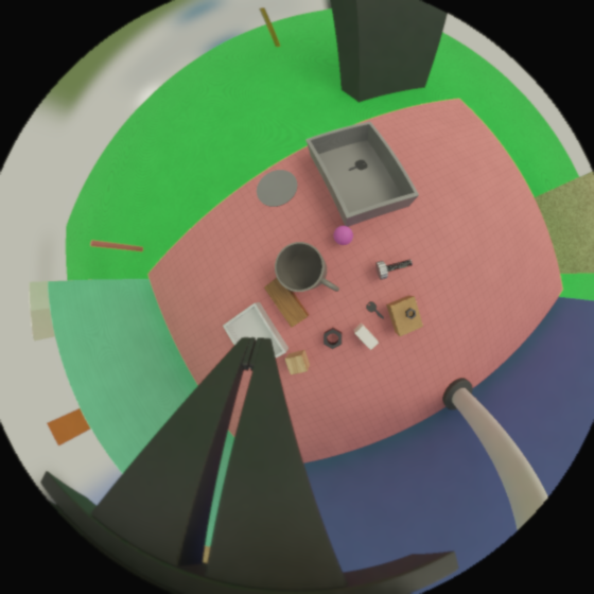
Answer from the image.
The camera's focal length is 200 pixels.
In this picture, how far from the camera is the key located at (373, 309)? Reply in plain English.
Answer:
Relative to the camera, the key located at (373, 309) sits at a depth of 15.6 inches.
how far between the ball located at (343, 236) and the mug located at (301, 267)
Reply in plain English.
Answer:
The segment joining the ball located at (343, 236) and the mug located at (301, 267) has a length of 4.4 inches.
depth from camera for the cube located at (297, 362)
Reply in plain English.
Answer:
The camera sees the cube located at (297, 362) at a depth of 15.8 inches.
Estimate the distance from the camera to the block located at (286, 302). Reply in plain English.
Answer:
In camera coordinates, the block located at (286, 302) has a depth of 16.2 inches.
what depth is the mug located at (301, 267) at
Reply in plain English.
Answer:
The camera is separated from the mug located at (301, 267) by 16.6 inches.
